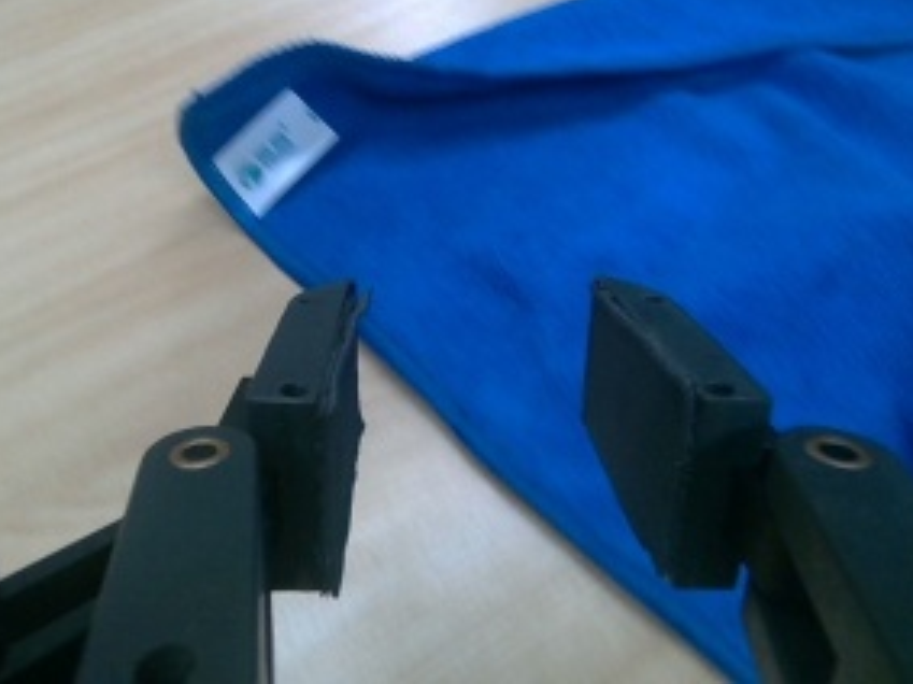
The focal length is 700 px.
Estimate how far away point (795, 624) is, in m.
0.066
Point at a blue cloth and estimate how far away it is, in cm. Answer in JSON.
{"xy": [769, 133], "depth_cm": 22.6}
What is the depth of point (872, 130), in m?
0.225
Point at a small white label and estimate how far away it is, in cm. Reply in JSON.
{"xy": [269, 156], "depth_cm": 21.4}
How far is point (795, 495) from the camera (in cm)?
6.5
